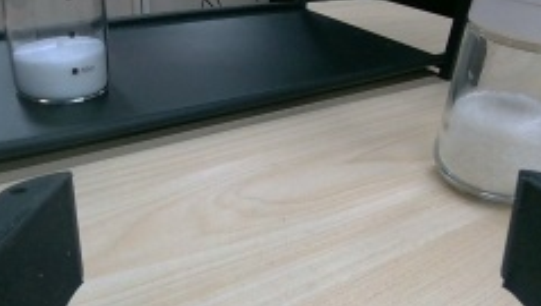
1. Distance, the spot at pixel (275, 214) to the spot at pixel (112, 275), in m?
about 0.076 metres
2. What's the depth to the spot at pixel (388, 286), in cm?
about 18.7 centimetres
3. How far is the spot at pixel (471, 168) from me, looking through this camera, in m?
about 0.239 metres
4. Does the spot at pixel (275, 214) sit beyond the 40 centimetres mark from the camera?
nope
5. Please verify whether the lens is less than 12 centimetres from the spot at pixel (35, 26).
nope
